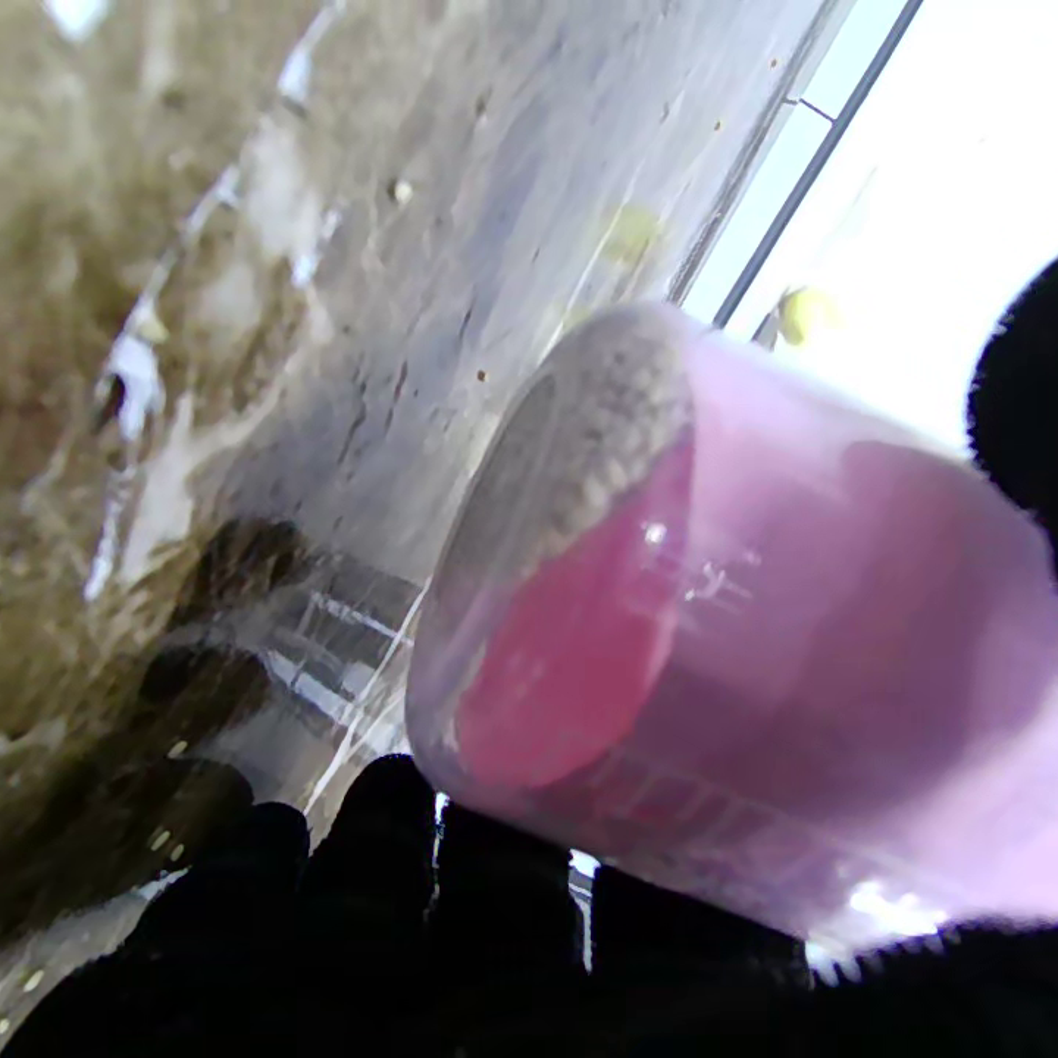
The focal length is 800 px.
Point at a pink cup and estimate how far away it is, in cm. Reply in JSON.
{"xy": [738, 681], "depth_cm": 8.0}
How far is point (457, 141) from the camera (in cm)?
9.8
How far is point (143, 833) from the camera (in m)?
0.12
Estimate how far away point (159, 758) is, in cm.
10.9
